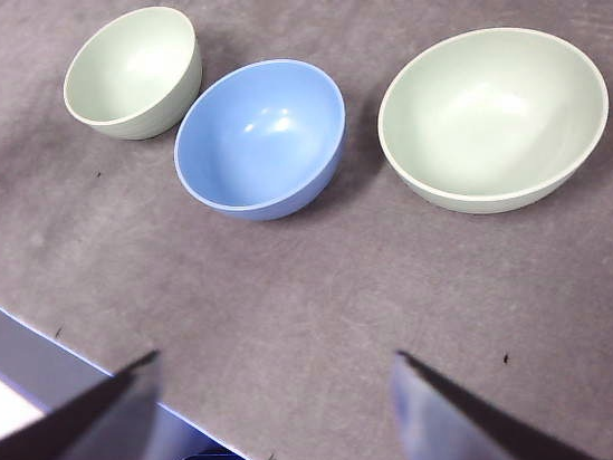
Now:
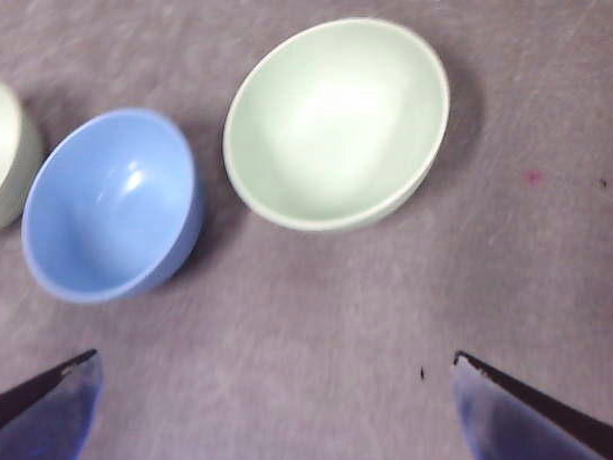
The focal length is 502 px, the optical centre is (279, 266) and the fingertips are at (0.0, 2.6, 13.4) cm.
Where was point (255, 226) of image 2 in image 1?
[377, 193]
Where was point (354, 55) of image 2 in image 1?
[520, 63]
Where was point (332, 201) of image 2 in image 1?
[461, 185]
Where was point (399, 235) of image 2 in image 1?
[516, 233]
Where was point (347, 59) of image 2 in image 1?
[512, 66]
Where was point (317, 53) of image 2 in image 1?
[485, 53]
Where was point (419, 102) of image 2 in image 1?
[572, 118]
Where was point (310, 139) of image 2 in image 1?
[452, 128]
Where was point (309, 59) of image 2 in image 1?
[476, 57]
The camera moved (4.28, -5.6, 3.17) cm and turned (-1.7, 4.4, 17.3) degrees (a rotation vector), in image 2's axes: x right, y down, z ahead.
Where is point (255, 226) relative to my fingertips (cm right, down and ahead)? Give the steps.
Same point in image 1: (377, 193)
Lens distortion: small
Without the rotation = (377, 193) rotated by (1.7, -4.4, -17.3) degrees = (310, 159)
Shift in y = 159 - 226 = -67 px
Pixels from centre = 159 - 266 = -107 px
Depth = (focal length * move down - pixels from centre * move ahead) / shift = (502 * (-5.6) - (-107) * 3.17) / (-67) = (-2811.2 - (-339.19)) / (-67) = -2472.01 / (-67) = 36.9 cm
Right of the camera = (x - centre x) * depth / focal length = (255 - 279) * 36.9 / 502 = -1.8 cm
Down from the camera = (y - centre y) * depth / focal length = (226 - 266) * 36.9 / 502 = -2.9 cm
From the fingertips = (right, down, depth) - fingertips = (-1.8, -2.9, 36.9) - (0.0, 2.6, 13.4) = (-1.8, -5.5, 23.5) cm
Would the fingertips close on that exact spot? no
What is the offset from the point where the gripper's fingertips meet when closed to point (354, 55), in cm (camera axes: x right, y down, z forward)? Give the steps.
Same point in image 1: (520, 63)
Lens distortion: small
Without the rotation = (520, 63) rotated by (1.7, -4.4, -17.3) degrees = (406, -5)
Shift in y = -5 - 55 = -60 px
Pixels from centre = -5 - 266 = -271 px
Depth = (focal length * move down - pixels from centre * move ahead) / shift = (502 * (-5.6) - (-271) * 3.17) / (-60) = (-2811.2 - (-859.07)) / (-60) = -1952.13 / (-60) = 32.5 cm
Right of the camera = (x - centre x) * depth / focal length = (354 - 279) * 32.5 / 502 = 4.9 cm
Down from the camera = (y - centre y) * depth / focal length = (55 - 266) * 32.5 / 502 = -13.7 cm
From the fingertips = (right, down, depth) - fingertips = (4.9, -13.7, 32.5) - (0.0, 2.6, 13.4) = (4.9, -16.3, 19.1) cm
Would the fingertips close on that exact spot? no
